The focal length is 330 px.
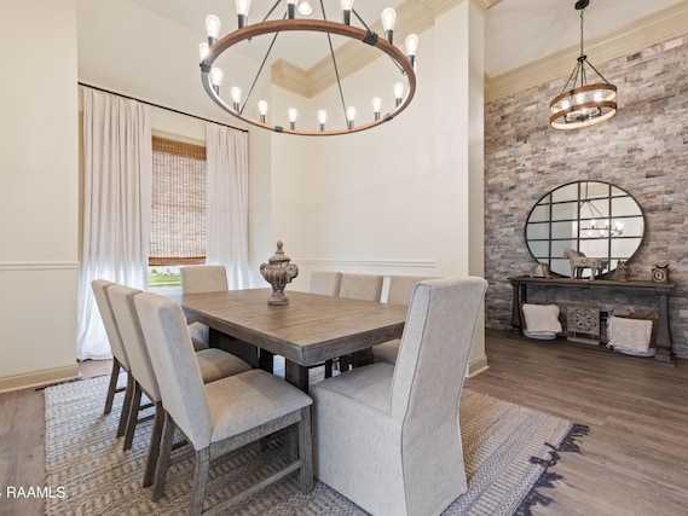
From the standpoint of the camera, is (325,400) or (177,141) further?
(177,141)

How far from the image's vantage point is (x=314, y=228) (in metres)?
4.68

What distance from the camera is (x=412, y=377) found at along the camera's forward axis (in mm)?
1152

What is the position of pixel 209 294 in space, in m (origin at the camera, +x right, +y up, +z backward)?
(-1.13, -0.31, -2.76)

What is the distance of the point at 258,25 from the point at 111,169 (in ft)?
9.76

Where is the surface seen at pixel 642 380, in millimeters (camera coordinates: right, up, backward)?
(2559, -1047, -2797)

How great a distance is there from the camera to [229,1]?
3.21 m

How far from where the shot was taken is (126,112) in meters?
3.73

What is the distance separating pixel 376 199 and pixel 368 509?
308cm

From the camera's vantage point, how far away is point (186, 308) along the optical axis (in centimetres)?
206

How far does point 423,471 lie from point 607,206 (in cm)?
404

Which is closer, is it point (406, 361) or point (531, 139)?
point (406, 361)

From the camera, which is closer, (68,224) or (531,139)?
(68,224)

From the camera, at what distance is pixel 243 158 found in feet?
15.6

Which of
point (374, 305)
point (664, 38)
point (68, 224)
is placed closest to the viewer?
point (374, 305)

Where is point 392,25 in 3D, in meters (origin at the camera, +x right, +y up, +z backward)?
(0.27, 1.31, -1.85)

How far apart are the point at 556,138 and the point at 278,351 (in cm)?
453

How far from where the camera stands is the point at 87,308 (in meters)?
3.49

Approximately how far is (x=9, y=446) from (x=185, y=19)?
393cm

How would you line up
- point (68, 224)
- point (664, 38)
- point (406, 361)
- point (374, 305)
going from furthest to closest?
point (664, 38)
point (68, 224)
point (374, 305)
point (406, 361)

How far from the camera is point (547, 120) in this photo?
13.8ft

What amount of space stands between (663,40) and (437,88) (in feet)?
8.33

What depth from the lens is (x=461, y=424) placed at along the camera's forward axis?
6.77 ft
